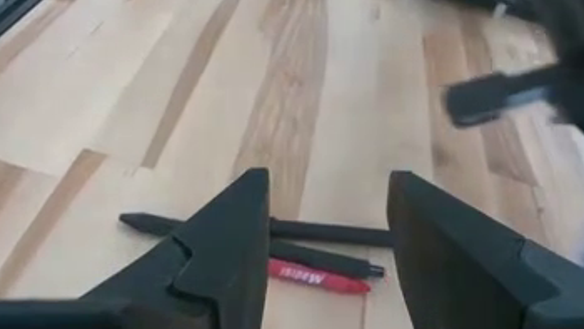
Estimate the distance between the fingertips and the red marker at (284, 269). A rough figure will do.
around 19 cm

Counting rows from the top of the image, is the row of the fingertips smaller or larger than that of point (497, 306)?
smaller

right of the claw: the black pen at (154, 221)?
no

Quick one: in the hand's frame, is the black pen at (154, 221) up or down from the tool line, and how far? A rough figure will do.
11 cm down

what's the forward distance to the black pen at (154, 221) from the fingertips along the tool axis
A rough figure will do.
around 15 cm

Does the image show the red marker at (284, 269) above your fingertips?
no

